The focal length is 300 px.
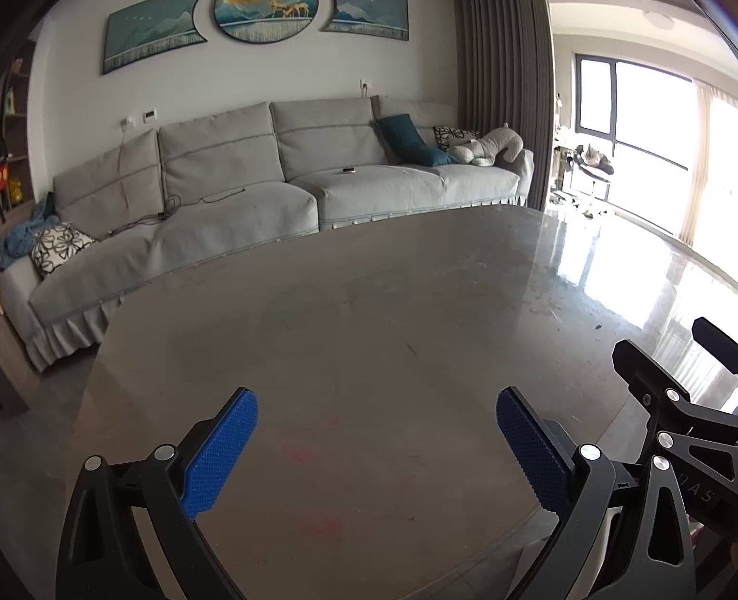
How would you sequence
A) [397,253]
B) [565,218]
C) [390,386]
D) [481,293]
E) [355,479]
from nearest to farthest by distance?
1. [355,479]
2. [390,386]
3. [481,293]
4. [397,253]
5. [565,218]

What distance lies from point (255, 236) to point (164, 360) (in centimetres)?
90.1

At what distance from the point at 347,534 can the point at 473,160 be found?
2.129 m

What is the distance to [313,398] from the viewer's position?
0.969ft

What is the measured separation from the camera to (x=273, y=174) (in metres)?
1.606

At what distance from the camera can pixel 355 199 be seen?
4.333 ft

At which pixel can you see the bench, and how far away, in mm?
(374, 336), 377 mm

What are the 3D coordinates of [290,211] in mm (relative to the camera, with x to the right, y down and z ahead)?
(-339, -381, 1202)

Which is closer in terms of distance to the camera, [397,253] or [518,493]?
[518,493]

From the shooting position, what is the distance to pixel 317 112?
1.659 meters

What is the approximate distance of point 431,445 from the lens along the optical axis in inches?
9.55

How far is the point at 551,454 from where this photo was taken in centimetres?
6.5

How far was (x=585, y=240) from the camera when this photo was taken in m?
0.681

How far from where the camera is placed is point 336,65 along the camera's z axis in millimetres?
1697

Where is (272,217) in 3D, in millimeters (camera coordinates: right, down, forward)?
(-405, -349, 1171)

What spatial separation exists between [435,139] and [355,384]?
7.418ft

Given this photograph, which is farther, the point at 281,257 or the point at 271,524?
the point at 281,257

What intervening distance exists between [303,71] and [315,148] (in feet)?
2.300
